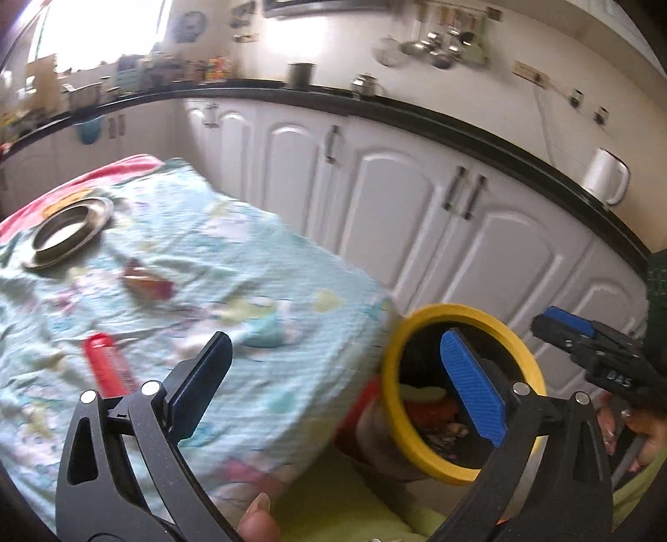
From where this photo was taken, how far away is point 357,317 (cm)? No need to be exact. 26
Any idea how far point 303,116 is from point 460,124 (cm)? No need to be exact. 70
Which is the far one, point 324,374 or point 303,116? point 303,116
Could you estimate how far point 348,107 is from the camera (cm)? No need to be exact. 65
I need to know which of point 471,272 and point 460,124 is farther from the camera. point 460,124
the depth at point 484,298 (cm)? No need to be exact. 67
